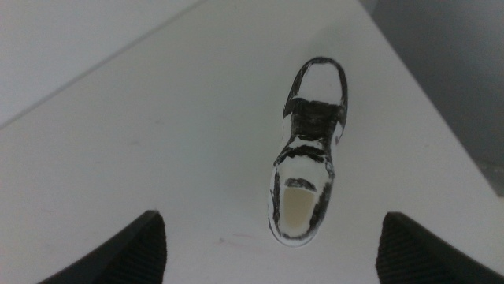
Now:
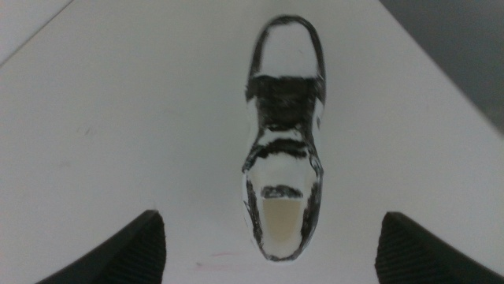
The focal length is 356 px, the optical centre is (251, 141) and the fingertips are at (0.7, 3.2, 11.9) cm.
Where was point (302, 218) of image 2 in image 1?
[312, 210]
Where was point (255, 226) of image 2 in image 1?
[275, 210]
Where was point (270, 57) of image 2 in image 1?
[306, 85]
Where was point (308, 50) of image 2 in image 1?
[336, 85]
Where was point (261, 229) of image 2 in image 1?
[279, 214]
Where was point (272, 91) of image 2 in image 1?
[305, 110]
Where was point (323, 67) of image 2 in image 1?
[346, 98]
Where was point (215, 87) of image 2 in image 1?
[259, 101]
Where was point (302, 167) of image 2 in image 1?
[319, 168]
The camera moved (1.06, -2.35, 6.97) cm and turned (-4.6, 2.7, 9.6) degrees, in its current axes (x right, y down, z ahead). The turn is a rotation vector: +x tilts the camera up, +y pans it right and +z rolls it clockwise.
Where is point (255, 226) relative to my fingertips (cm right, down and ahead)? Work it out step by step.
In image 1: (275, 210)
Lens distortion: small
Without the rotation = (275, 210) rotated by (4.6, -2.7, -9.6) degrees = (267, 177)
Shift in y = 177 - 226 = -49 px
Pixels from centre = 177 - 141 = 36 px
Depth = (focal length × move down - pixels from centre × move ahead) / shift = (356 × (-2.35) - 36 × 6.97) / (-49) = (-836.6 - 250.92) / (-49) = -1087.52 / (-49) = 22.2 cm
Right of the camera = (x - centre x) × depth / focal length = (255 - 251) × 22.2 / 356 = 0.2 cm
Down from the camera = (y - centre y) × depth / focal length = (226 - 141) × 22.2 / 356 = 5.3 cm
From the fingertips = (right, down, depth) - fingertips = (0.2, 5.3, 22.2) - (0.7, 3.2, 11.9) = (-0.5, 2.1, 10.3) cm
Would closing now pinch that exact spot? no
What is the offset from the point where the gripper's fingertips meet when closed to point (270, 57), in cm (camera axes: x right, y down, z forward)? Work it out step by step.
In image 1: (306, 85)
Lens distortion: small
Without the rotation = (306, 85) rotated by (4.6, -2.7, -9.6) degrees = (277, 49)
Shift in y = 49 - 57 = -8 px, too small to triangulate
Depth by eye ≈ 24.6 cm
Right of the camera = (x - centre x) × depth / focal length = (270 - 251) × 24.6 / 356 = 1.3 cm
Down from the camera = (y - centre y) × depth / focal length = (57 - 141) × 24.6 / 356 = -5.8 cm
From the fingertips = (right, down, depth) - fingertips = (1.3, -5.8, 24.6) - (0.7, 3.2, 11.9) = (0.6, -9.0, 12.7) cm
Would closing now pinch that exact spot? no
